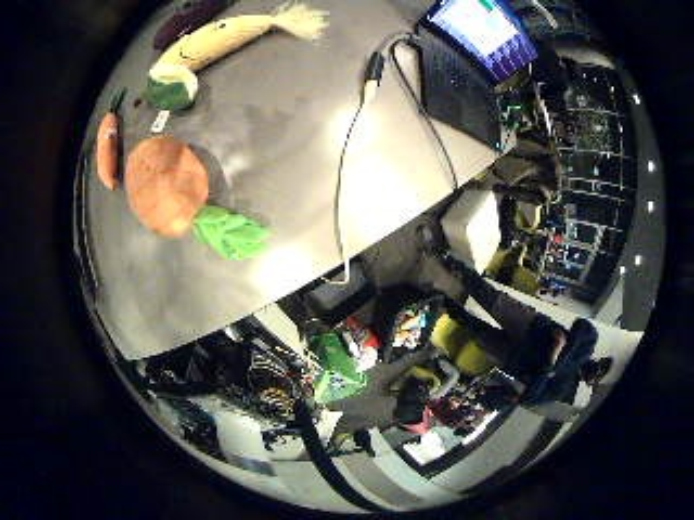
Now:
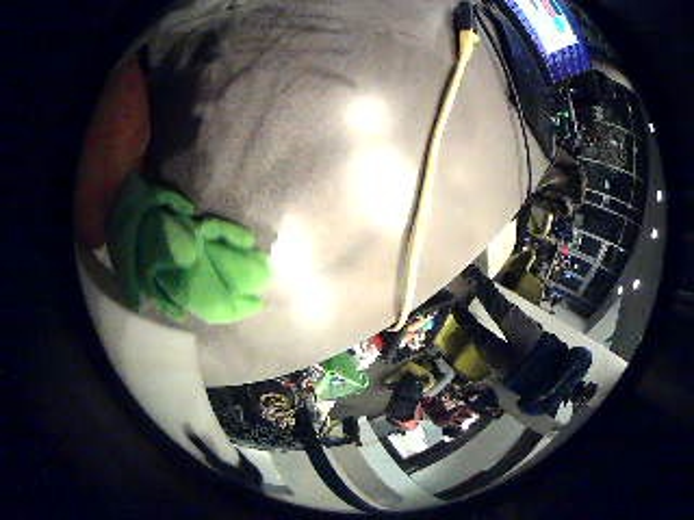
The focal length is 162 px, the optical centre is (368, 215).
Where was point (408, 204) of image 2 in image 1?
[334, 188]
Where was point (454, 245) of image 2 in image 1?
[374, 213]
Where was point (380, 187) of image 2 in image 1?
[318, 181]
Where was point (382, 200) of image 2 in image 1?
[320, 186]
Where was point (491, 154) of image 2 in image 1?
[397, 157]
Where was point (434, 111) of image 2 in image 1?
[345, 142]
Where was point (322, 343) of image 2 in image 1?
[296, 270]
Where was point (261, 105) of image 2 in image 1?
[267, 151]
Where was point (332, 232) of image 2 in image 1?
[298, 201]
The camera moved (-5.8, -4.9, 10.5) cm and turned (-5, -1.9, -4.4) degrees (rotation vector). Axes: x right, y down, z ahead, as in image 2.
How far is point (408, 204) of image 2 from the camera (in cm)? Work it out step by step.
Match in image 1: (334, 188)
Lens distortion: small
Without the rotation = (334, 188) rotated by (5, 1.9, 4.4) degrees = (342, 171)
Disparity in x = 342 - 408 = -66 px
Pixels from centre = 342 - 368 = -26 px
Depth = (focal length · move right - pixels from centre · move ahead) / disparity = (162 · (-5.8) - (-26) · 10.5) / (-66) = (-939.6 - (-273)) / (-66) = -666.6 / (-66) = 10.1 cm
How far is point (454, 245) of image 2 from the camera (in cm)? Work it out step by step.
Match in image 1: (374, 213)
Lens distortion: too large to triangulate
Depth by eye ≈ 13.2 cm
